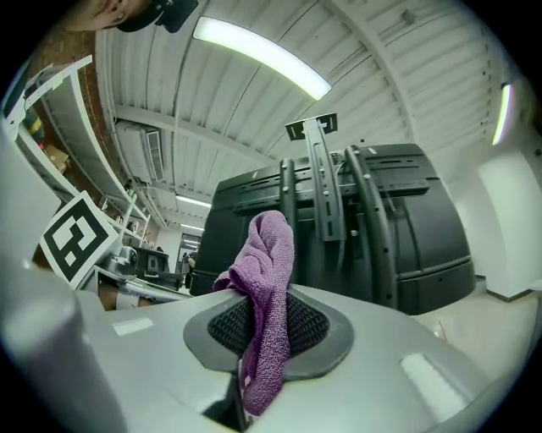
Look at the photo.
Which one is deeper in the image, the surface at (209,257) or the screen seen at (373,220)?

surface at (209,257)

Looking at this photo, what's the depth of the surface at (312,121)? Report lengths in inches.

19.4

Estimate how far from the lens the surface at (240,161) is. Report lengths in inches.

83.3

How far away does the surface at (216,243) sit from the point where this was shot? Report lengths in inches.

21.5

Is the surface at (249,116) nearer to the point the photo was taken from than the surface at (231,252)? Reply YES or NO.

NO

Please tell me the depth of the surface at (219,189) as seen from the camera. Report lengths in inches.

29.3

